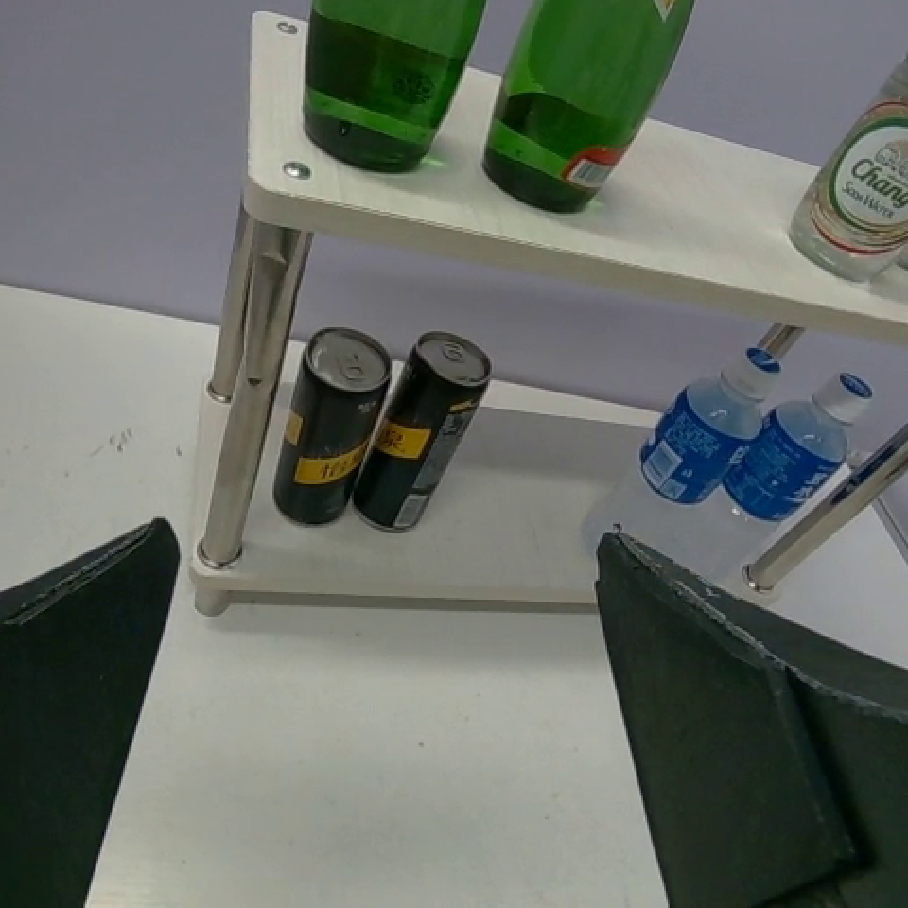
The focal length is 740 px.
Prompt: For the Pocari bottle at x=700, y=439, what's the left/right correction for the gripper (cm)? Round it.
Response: For the Pocari bottle at x=700, y=439: 20 cm to the right.

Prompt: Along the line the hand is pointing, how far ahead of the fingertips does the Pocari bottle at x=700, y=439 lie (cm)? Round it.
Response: I'd say 25 cm.

